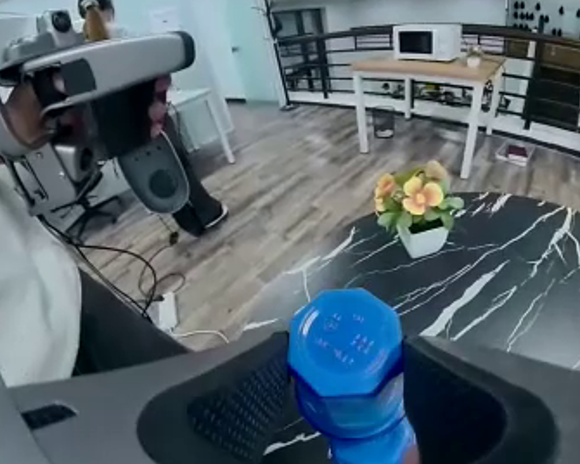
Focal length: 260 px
Which is at less depth: the spot at 163,25 or the spot at 199,71?
spot at 163,25
I'm wondering how far the spot at 341,208 is from the spot at 163,25. Measure in centimeters. Leave out the unit.
281
what is distance of the spot at 476,90 to the camera
Measure in centimeters. Leave out the unit.
114
Less than 600 centimeters between the lens and the spot at 314,115? Yes or no?
yes
I need to know if the spot at 426,312 is closer than 80 centimeters to the camera. Yes or no?
yes
